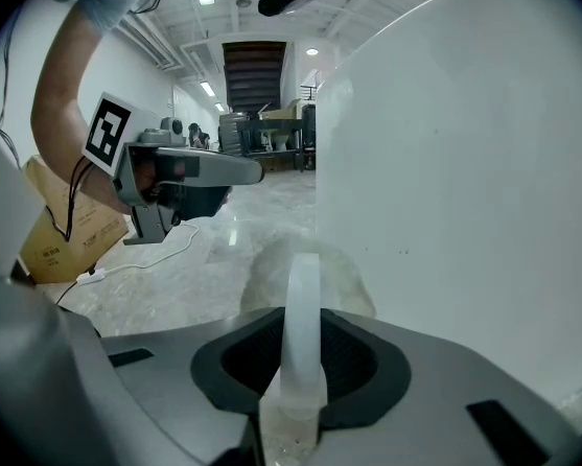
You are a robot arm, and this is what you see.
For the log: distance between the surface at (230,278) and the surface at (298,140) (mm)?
2926 mm
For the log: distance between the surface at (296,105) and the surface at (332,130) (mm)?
2926 mm
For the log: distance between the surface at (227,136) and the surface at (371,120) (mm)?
3222 mm
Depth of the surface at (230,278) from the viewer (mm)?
479 mm
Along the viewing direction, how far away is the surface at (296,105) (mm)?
2423 mm
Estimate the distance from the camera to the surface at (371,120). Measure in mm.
217 mm
